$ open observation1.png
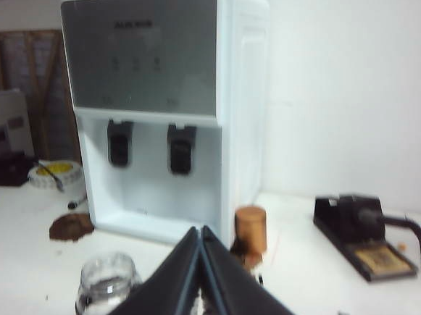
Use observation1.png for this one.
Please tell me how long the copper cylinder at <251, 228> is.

The longest visible dimension of the copper cylinder at <251, 228> is 0.07 m.

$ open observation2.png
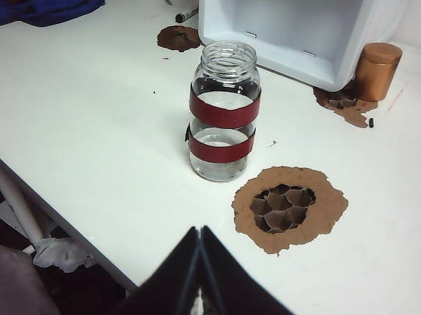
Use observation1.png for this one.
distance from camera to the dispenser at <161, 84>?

The dispenser at <161, 84> lies at roughly 0.43 m from the camera.

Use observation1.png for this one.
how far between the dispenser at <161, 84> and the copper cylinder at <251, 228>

Between the dispenser at <161, 84> and the copper cylinder at <251, 228>, the distance is 0.25 m.

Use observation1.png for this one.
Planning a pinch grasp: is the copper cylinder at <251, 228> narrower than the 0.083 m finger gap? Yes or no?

yes

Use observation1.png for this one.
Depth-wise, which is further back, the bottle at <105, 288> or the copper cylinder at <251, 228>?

Comparing the copper cylinder at <251, 228> and the bottle at <105, 288>, the more distant object is the copper cylinder.

